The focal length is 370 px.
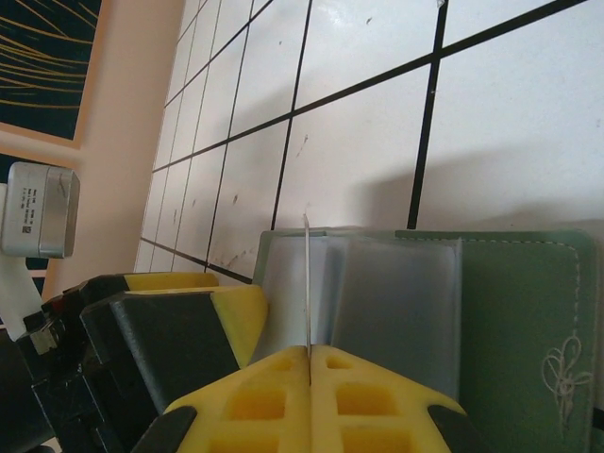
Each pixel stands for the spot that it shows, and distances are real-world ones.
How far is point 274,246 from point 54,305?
0.379 ft

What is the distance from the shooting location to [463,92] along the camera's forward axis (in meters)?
0.12

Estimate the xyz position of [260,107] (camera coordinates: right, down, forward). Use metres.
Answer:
(-0.028, -0.084, 0.255)

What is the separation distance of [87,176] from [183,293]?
1.709 ft

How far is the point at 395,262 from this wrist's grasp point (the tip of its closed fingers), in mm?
46

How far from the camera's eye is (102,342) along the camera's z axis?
13.4 centimetres

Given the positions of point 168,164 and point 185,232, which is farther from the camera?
point 168,164

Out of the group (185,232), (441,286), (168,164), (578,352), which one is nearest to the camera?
(578,352)

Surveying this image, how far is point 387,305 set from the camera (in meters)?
0.12

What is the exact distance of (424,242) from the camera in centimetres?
11.4

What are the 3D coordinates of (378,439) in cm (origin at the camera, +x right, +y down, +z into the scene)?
(1.2, 3.3, 5.8)

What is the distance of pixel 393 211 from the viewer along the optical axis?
0.449ft

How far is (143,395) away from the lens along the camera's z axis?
0.14m

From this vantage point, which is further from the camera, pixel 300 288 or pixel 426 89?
pixel 300 288

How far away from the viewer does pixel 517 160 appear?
0.10m

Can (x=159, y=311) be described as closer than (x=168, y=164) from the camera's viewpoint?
Yes

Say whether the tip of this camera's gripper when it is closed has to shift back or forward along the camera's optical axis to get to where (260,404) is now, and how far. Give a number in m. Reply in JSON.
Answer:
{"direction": "back", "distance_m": 0.021}

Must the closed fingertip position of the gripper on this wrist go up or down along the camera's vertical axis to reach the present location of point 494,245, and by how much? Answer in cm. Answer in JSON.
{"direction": "up", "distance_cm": 3.0}

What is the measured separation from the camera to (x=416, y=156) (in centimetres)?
13.2

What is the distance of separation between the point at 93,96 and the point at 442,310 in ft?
2.08

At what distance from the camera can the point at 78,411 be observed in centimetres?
14.4

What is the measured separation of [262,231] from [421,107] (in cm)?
10.9

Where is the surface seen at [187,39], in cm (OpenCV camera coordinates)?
(-15.6, -26.1, 50.4)

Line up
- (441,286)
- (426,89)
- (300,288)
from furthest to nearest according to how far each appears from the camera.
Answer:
(300,288) → (426,89) → (441,286)

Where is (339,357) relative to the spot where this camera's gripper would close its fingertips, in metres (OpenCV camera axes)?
(0.006, -0.006, -0.011)

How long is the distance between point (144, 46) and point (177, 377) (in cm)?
61.7

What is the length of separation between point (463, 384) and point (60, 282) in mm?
615
